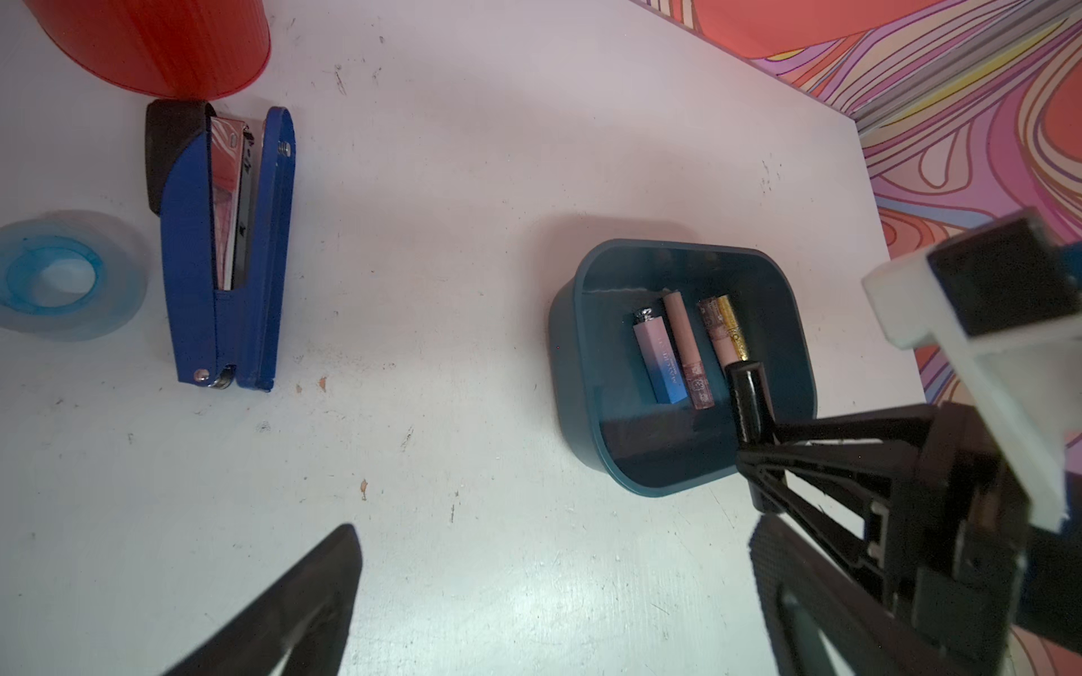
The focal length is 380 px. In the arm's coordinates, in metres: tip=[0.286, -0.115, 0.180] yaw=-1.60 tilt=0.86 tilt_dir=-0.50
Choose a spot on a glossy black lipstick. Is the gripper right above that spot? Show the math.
Glossy black lipstick: pixel (747, 403)
Spot straight below the gripper: (417, 486)
Gap right in the picture ~ 0.155 m
Gap up in the picture ~ 0.045 m
Picture right, in the arm's axes = (cos(yaw), sin(yaw)) = (cos(-1.60), sin(-1.60)) = (-0.029, -1.000)
Picture up, in the arm's axes = (-sin(yaw), cos(yaw)) = (1.000, -0.029)
Move = gap right * picture right + gap up * picture up = 0.155 * (-0.029, -1.000) + 0.045 * (1.000, -0.029) = (0.041, -0.156) m
New position = tip + move = (0.286, -0.115) + (0.041, -0.156) = (0.327, -0.271) m
Distance to move = sqrt(0.041**2 + (-0.156)**2) = 0.161 m
Lined up (within 0.02 m)? 0.161 >= 0.02, so no
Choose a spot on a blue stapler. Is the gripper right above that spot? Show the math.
Blue stapler: pixel (225, 251)
Spot straight below the gripper: (417, 486)
Gap right in the picture ~ -0.111 m
Gap up in the picture ~ 0.113 m
Picture right, in the arm's axes = (cos(yaw), sin(yaw)) = (cos(-1.60), sin(-1.60)) = (-0.029, -1.000)
Picture up, in the arm's axes = (-sin(yaw), cos(yaw)) = (1.000, -0.029)
Move = gap right * picture right + gap up * picture up = -0.111 * (-0.029, -1.000) + 0.113 * (1.000, -0.029) = (0.116, 0.108) m
New position = tip + move = (0.286, -0.115) + (0.116, 0.108) = (0.402, -0.007) m
Distance to move = sqrt(0.116**2 + 0.108**2) = 0.158 m
Lined up (within 0.02 m)? 0.158 >= 0.02, so no
